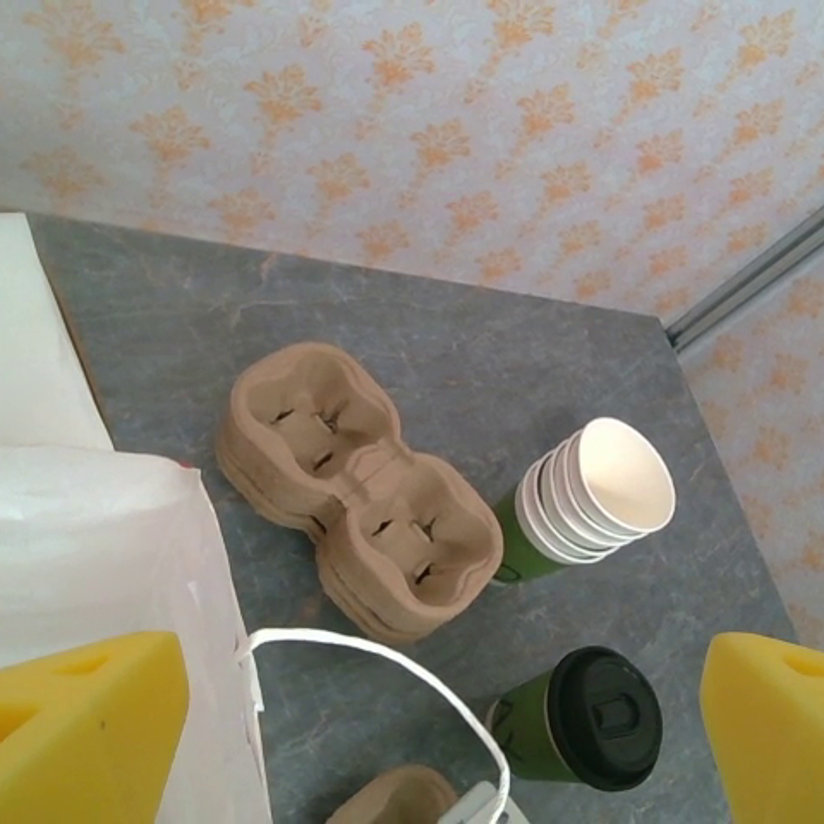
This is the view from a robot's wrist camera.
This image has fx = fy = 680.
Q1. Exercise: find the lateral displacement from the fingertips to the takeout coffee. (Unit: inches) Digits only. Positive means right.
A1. 3.6

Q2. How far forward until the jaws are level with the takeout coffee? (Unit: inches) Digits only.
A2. 8.9

